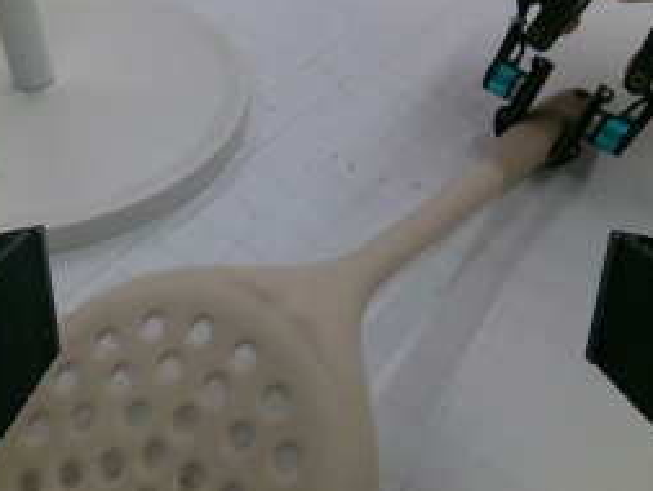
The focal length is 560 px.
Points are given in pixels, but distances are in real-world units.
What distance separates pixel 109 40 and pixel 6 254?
250 mm

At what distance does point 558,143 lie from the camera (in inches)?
10.45

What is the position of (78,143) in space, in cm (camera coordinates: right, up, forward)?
(-10.7, 4.4, 22.9)

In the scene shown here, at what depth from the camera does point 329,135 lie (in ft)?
0.893

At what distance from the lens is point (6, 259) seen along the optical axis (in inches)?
2.96

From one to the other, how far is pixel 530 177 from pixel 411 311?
105 mm

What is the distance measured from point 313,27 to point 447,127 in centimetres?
11.8

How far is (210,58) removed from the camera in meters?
0.288

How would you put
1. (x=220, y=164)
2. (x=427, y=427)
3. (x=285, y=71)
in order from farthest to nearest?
(x=285, y=71), (x=220, y=164), (x=427, y=427)

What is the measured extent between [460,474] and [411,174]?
13.4 centimetres

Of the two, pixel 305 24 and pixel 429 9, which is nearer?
pixel 305 24

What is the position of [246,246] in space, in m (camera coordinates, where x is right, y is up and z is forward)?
(-0.032, 0.000, 0.218)

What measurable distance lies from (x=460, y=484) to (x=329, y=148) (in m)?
0.155

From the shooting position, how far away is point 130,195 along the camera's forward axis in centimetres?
21.3

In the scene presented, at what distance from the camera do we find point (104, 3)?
31.3cm

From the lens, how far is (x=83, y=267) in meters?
0.200

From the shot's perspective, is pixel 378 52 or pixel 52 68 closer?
pixel 52 68

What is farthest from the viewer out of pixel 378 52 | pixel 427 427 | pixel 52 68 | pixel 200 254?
pixel 378 52

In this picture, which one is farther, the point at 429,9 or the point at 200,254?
the point at 429,9

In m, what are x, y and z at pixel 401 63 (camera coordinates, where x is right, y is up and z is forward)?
(0.042, 0.106, 0.327)

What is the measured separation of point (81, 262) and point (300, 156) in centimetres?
10.9

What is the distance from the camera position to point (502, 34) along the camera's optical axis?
0.367 m

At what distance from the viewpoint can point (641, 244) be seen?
91 millimetres
